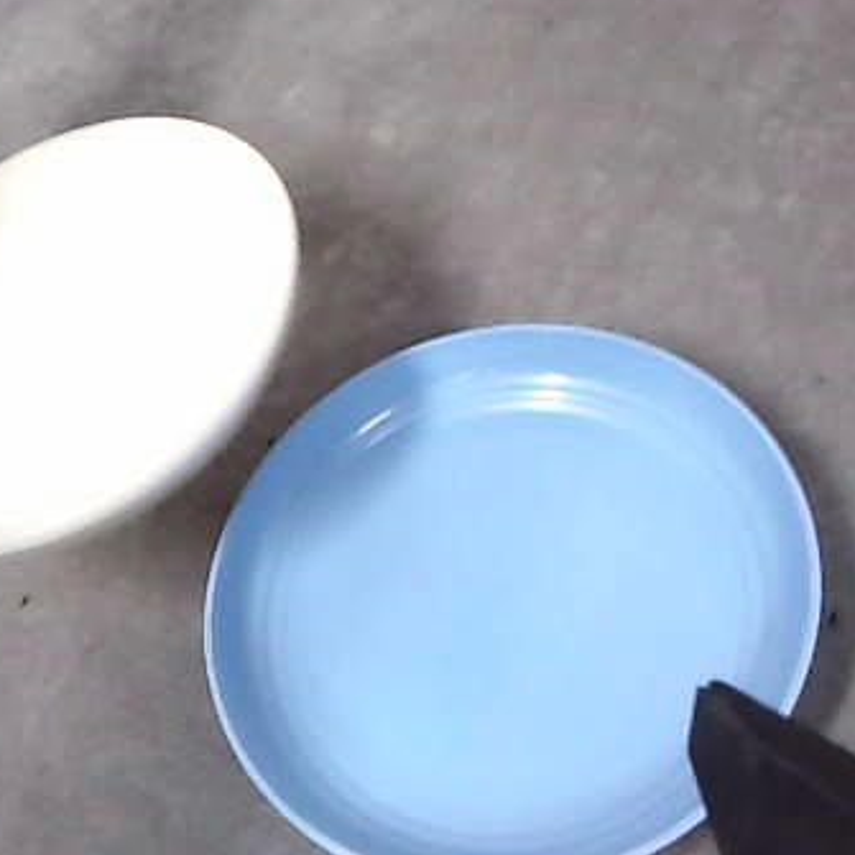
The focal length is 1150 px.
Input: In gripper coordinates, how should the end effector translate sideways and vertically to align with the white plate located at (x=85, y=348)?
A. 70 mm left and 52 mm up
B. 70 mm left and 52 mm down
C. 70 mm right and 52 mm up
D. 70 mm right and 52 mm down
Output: B
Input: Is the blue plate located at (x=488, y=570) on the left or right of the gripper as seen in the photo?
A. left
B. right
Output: B
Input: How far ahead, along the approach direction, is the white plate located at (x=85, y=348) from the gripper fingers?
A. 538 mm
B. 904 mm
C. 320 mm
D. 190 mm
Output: C
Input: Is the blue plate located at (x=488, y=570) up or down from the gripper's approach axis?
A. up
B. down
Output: B
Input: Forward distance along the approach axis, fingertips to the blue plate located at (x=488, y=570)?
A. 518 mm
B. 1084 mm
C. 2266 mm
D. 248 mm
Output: D
